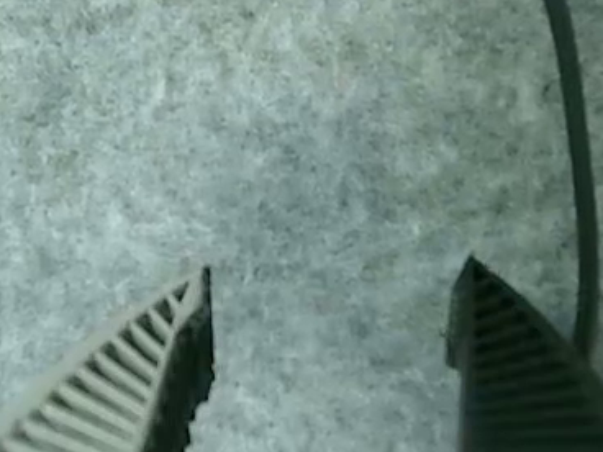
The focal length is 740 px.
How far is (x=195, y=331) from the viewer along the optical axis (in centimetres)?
11.0

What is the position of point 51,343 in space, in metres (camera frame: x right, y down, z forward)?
(-0.050, 0.023, 0.149)

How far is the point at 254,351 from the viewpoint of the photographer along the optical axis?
14.5 centimetres

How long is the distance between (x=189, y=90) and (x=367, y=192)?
0.133 ft

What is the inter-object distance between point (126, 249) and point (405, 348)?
5.7 cm

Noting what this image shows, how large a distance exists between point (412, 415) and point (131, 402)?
0.217 ft

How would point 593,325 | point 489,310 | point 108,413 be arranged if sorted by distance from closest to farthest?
1. point 108,413
2. point 489,310
3. point 593,325

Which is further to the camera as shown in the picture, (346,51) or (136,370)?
(346,51)

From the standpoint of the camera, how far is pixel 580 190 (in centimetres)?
13.7

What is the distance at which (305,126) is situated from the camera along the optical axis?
0.14 meters

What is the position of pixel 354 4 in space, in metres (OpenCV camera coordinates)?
(0.010, -0.043, 0.141)

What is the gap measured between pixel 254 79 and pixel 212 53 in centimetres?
1.0

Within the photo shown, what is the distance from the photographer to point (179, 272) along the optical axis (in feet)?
0.48

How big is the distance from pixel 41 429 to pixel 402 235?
0.250ft

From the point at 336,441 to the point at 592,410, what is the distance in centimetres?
6.1

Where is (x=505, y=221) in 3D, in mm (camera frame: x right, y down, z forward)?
(38, -1, 140)

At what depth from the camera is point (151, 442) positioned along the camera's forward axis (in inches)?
3.47

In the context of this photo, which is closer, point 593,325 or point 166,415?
point 166,415

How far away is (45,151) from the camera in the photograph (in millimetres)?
148

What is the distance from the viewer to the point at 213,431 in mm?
146

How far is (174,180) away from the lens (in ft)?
0.48

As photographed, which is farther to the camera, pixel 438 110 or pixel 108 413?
pixel 438 110

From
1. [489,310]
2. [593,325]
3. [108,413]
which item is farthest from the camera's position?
[593,325]
